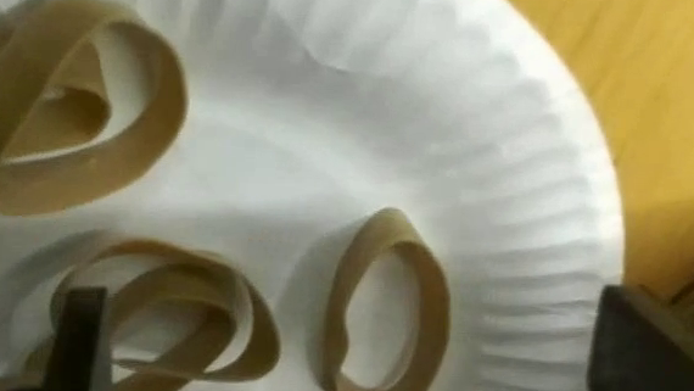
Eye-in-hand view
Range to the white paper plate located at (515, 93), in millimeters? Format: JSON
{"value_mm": 195}
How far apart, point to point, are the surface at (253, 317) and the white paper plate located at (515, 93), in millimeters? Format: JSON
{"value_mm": 76}
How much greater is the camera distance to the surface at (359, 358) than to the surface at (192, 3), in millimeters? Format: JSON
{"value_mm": 54}
